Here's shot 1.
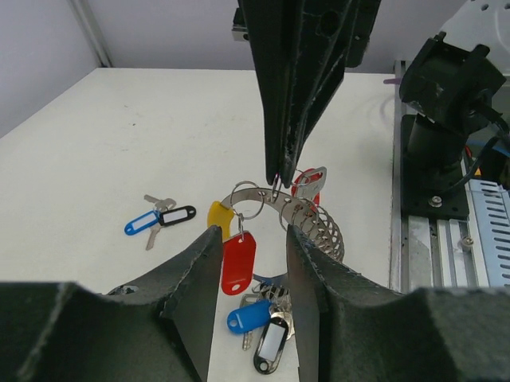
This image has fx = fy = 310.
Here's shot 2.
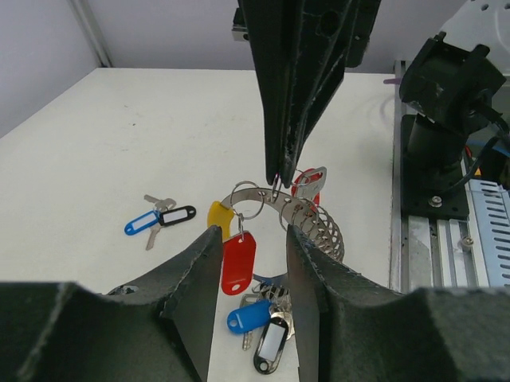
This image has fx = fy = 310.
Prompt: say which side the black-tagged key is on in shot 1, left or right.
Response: left

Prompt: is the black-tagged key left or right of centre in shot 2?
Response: left

